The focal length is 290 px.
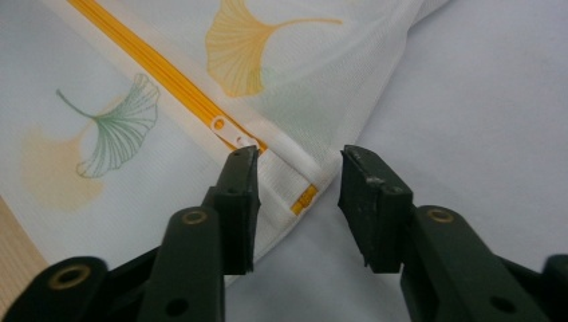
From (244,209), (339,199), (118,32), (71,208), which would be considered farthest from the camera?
(118,32)

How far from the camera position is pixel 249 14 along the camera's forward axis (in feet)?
0.493

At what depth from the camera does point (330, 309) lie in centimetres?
10.4

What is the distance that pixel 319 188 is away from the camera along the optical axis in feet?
0.326

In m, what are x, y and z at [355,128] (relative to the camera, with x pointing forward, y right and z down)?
(0.107, 0.027, -0.012)

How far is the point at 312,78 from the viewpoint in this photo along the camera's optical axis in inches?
4.54

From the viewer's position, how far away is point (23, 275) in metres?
0.124

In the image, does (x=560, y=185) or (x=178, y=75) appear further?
(x=178, y=75)

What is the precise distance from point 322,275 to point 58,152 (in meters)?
0.137

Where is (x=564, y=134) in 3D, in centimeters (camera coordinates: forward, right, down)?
(11.4, 11.0, -1.0)

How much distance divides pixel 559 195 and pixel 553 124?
0.097 feet

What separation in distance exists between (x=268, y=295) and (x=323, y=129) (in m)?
0.065

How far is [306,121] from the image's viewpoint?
109mm

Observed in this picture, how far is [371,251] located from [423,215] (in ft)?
0.055

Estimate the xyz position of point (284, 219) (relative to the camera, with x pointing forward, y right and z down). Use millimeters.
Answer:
(110, 0, 22)

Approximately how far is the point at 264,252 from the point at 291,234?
13mm

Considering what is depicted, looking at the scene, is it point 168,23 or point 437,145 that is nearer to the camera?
point 437,145

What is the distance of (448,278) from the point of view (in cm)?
5.1

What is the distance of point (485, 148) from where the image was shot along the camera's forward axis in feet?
0.381

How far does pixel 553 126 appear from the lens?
0.115 meters

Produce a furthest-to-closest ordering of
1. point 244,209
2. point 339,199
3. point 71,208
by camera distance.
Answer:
1. point 71,208
2. point 339,199
3. point 244,209

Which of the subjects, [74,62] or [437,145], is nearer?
[437,145]
